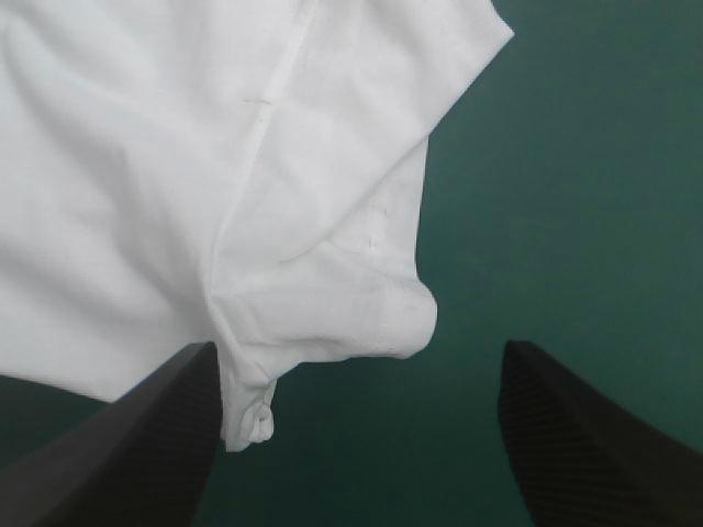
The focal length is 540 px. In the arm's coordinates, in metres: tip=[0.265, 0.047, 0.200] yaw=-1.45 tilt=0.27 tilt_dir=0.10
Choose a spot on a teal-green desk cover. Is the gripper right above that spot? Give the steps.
Teal-green desk cover: at (560, 242)
Where the gripper would land: (351, 287)
Error right in the image ≈ 0.094 m
Error up in the image ≈ 0.021 m
Image right, in the arm's axes = (cos(yaw), sin(yaw)) = (cos(-1.45), sin(-1.45)) = (0.121, -0.993)
Image up, in the arm's axes = (-sin(yaw), cos(yaw)) = (0.993, 0.121)
Move = error right * image right + error up * image up = 0.094 * (0.121, -0.993) + 0.021 * (0.993, 0.121) = (0.032, -0.091) m
Target = tip + move = (0.265, 0.047) + (0.032, -0.091) = (0.297, -0.044) m
Length of the move = sqrt(0.032^2 + (-0.091)^2) = 0.096 m
Lined up (within 0.02 m)? 0.096 >= 0.02, so no
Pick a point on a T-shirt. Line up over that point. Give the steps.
T-shirt: at (213, 158)
Where the gripper would land: (351, 287)
Error right in the image ≈ -0.058 m
Error up in the image ≈ 0.054 m
Image right, in the arm's axes = (cos(yaw), sin(yaw)) = (cos(-1.45), sin(-1.45)) = (0.121, -0.993)
Image up, in the arm's axes = (-sin(yaw), cos(yaw)) = (0.993, 0.121)
Move = error right * image right + error up * image up = -0.058 * (0.121, -0.993) + 0.054 * (0.993, 0.121) = (0.047, 0.064) m
Target = tip + move = (0.265, 0.047) + (0.047, 0.064) = (0.312, 0.111) m
Length of the move = sqrt(0.047^2 + 0.064^2) = 0.079 m
Lined up before the move (within 0.02 m)? 0.079 >= 0.02, so no
